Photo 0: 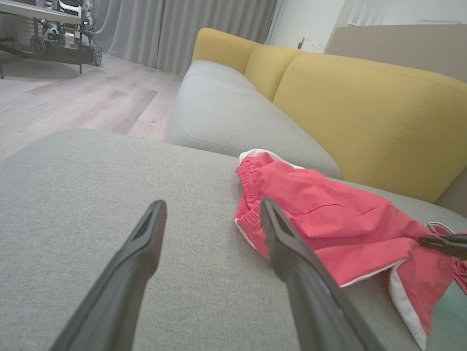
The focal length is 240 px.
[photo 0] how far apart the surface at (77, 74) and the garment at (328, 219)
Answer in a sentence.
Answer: Going straight from the surface at (77, 74) to the garment at (328, 219) covers 249.0 centimetres.
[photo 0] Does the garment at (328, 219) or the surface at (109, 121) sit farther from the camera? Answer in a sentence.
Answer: When the garment at (328, 219) and the surface at (109, 121) are compared by camera distance, the farther is the surface at (109, 121).
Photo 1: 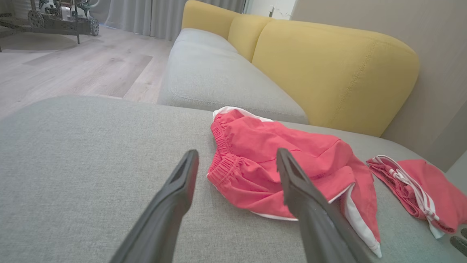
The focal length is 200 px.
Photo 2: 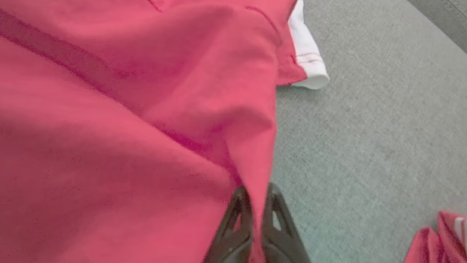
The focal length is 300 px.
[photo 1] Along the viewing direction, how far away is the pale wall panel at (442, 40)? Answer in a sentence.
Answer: The pale wall panel at (442, 40) appears at a camera distance of 66.4 centimetres.
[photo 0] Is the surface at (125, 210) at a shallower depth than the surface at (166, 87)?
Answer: Yes.
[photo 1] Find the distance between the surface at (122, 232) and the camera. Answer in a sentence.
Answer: Along the camera's viewing axis, the surface at (122, 232) is 18.6 centimetres out.
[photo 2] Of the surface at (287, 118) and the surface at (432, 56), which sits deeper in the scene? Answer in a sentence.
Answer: Between the surface at (432, 56) and the surface at (287, 118), the one that lies farther from the camera is the surface at (432, 56).
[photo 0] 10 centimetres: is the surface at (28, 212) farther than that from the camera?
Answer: Yes.
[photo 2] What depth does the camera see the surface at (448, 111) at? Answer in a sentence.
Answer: The distance from the camera to the surface at (448, 111) comes out to 22.3 centimetres.
